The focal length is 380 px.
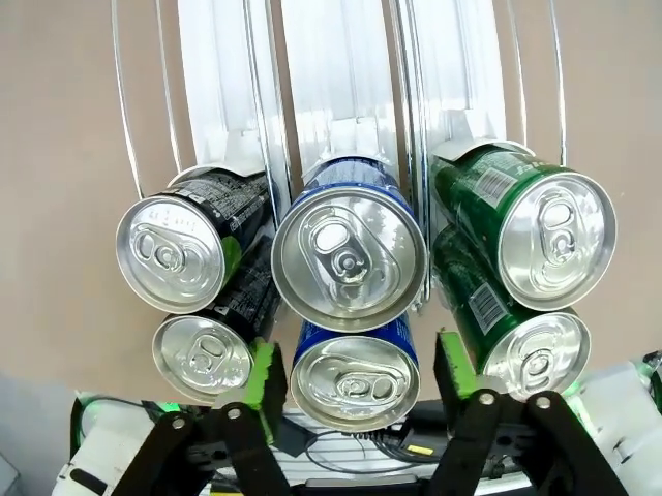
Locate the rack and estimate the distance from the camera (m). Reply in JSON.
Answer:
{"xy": [341, 84], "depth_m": 0.223}

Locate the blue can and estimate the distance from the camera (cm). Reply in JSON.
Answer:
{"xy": [357, 385], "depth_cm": 14.1}

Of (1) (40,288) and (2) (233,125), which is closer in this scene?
(2) (233,125)

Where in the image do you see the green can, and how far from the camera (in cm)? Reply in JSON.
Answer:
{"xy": [538, 357], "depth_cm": 12.9}

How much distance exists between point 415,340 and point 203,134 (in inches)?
8.93

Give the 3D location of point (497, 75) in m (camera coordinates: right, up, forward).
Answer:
(0.111, 0.118, 0.214)

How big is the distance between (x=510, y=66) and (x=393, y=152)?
0.106 meters

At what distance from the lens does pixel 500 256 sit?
117mm

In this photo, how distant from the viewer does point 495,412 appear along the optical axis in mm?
92

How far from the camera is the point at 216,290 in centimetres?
14.7

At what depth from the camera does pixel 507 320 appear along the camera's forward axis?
0.434 feet

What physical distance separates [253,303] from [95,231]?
0.198 m

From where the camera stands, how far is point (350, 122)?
22.8cm

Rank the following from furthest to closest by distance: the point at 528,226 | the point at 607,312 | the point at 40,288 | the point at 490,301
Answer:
the point at 40,288 > the point at 607,312 > the point at 490,301 > the point at 528,226

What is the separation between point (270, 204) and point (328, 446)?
46.7 cm

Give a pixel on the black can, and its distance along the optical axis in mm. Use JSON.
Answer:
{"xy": [202, 357], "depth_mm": 163}

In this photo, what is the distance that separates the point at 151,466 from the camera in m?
0.082

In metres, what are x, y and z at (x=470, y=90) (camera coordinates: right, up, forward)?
(0.092, 0.107, 0.219)

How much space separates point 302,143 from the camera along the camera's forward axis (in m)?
0.238

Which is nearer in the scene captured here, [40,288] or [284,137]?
[284,137]

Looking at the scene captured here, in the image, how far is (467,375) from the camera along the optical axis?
113 mm
